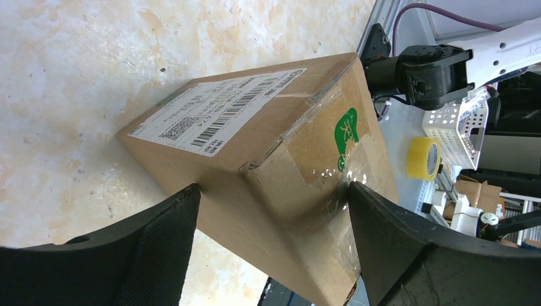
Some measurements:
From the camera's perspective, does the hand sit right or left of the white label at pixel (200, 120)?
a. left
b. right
b
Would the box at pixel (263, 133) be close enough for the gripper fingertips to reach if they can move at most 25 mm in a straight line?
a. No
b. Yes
a
